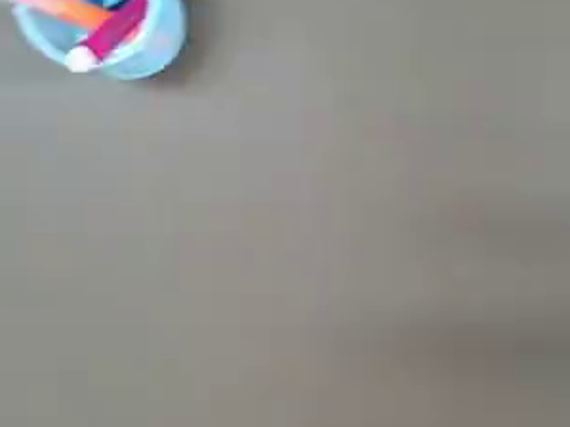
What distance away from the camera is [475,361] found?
59.3 centimetres

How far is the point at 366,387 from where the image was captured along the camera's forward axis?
60.2 cm

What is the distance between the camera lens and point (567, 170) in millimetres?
573

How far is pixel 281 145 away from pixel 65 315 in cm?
22.3

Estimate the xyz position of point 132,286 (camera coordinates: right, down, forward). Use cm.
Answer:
(-12.1, 6.0, 61.0)

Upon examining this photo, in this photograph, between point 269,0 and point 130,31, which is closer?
point 130,31

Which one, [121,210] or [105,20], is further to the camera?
[121,210]

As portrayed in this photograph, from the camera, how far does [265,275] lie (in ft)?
1.970

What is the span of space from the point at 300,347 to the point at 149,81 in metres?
0.241

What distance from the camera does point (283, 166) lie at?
59.2cm

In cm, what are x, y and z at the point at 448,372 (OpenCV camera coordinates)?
(13.6, 13.2, 59.5)

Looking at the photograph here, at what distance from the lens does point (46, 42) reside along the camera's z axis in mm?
516

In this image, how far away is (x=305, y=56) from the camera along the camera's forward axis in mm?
583

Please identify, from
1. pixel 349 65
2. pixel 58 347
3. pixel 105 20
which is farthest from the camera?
pixel 58 347

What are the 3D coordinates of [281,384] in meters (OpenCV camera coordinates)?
(-0.003, 0.142, 0.608)

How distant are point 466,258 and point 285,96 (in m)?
0.192

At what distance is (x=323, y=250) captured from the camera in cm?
59.5

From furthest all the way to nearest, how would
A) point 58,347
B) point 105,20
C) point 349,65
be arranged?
point 58,347
point 349,65
point 105,20

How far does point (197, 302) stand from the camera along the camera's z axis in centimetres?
60.7

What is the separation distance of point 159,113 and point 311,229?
0.149 metres

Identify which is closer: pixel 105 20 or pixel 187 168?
pixel 105 20

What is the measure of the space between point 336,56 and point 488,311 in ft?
0.778

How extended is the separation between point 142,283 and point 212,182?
3.95 inches
